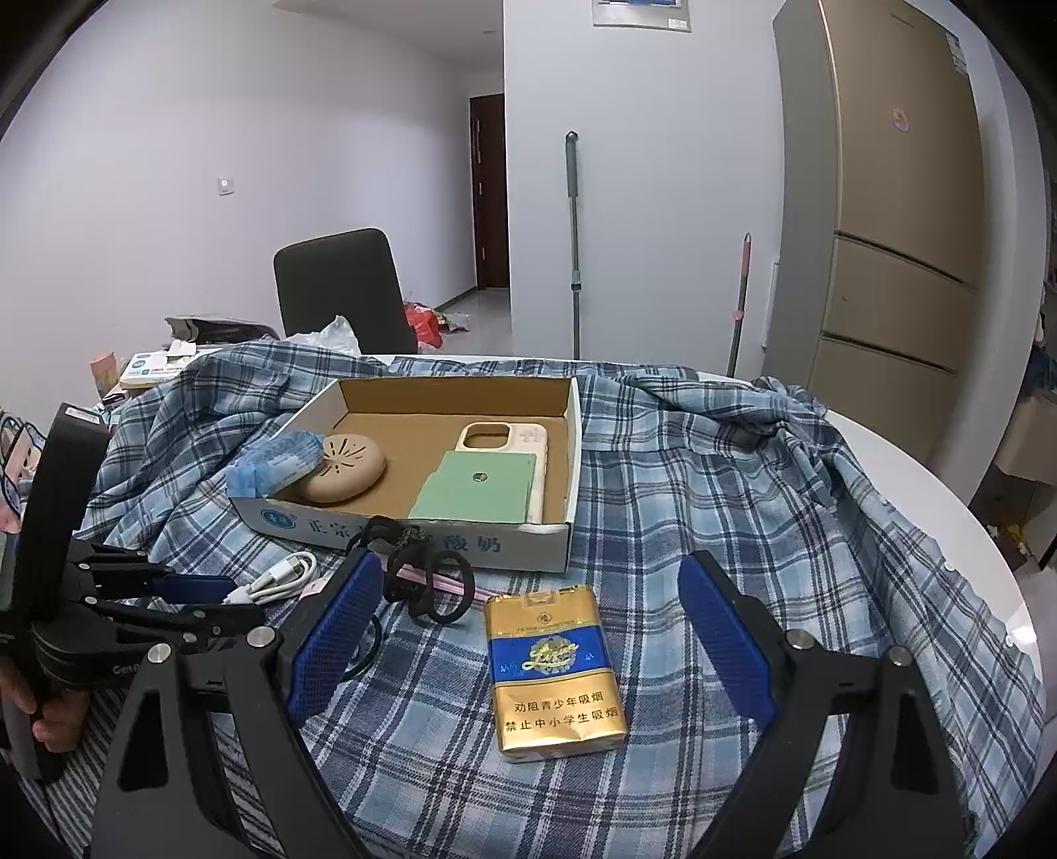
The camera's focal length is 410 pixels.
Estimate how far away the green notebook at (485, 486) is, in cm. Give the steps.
Real span ≈ 7.1 cm
Edge pixels: (424, 484), (530, 489)
Apparent span = √((530 - 424)² + (489 - 484)²) = 106 px
Depth = focal length × real span / apparent span = 410 × 7.1 / 106 = 27.5 cm
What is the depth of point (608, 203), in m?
1.166
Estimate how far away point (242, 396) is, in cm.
36.4
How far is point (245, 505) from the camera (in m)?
0.232
